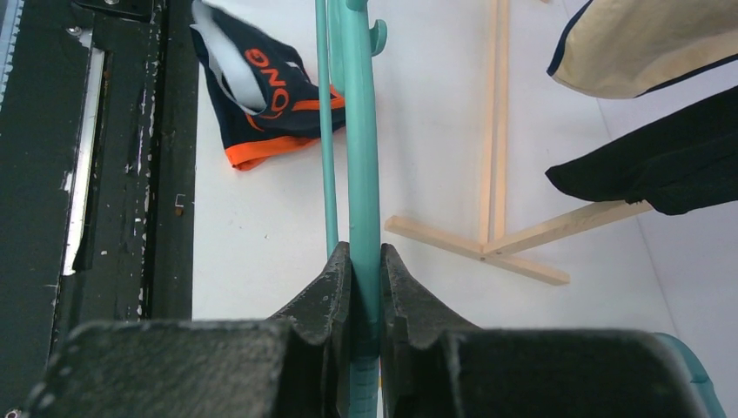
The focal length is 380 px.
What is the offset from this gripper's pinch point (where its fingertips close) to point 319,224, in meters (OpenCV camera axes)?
(-0.057, 0.000, 0.270)

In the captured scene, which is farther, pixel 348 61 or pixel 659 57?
pixel 659 57

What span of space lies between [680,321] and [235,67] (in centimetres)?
73.4

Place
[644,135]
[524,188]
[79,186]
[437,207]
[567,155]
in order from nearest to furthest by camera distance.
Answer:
1. [644,135]
2. [79,186]
3. [437,207]
4. [524,188]
5. [567,155]

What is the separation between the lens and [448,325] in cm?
7.6

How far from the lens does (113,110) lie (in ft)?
1.22

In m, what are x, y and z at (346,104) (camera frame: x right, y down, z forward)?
(-0.008, -0.034, 0.121)

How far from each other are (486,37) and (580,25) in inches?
14.32

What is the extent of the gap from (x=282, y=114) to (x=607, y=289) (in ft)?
1.75

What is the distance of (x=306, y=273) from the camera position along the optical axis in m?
0.40

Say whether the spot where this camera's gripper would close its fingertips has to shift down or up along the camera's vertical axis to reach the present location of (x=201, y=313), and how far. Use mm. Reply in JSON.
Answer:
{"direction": "down", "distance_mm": 80}

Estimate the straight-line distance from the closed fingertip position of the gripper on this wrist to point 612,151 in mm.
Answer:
255

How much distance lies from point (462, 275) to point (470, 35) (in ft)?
1.37

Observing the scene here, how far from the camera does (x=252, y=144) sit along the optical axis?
39.7 cm

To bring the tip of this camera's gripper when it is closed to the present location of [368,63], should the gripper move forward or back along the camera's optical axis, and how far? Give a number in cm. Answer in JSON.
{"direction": "back", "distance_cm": 2.7}

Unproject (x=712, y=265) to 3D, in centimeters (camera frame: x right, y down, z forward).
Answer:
(51.7, 8.5, 56.3)

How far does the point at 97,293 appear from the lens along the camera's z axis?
317mm

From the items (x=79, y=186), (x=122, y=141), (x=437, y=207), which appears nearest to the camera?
(x=79, y=186)

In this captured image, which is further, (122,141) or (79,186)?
(122,141)

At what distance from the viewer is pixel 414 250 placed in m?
0.46

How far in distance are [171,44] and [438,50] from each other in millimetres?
379

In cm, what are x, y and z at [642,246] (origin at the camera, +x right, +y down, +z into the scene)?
(46.0, 6.2, 63.2)

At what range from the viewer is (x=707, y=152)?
0.792ft

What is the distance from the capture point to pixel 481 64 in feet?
2.04

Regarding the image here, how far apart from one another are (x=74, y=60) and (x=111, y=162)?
0.377 ft

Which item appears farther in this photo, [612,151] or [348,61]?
[612,151]

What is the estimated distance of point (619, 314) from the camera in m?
0.56
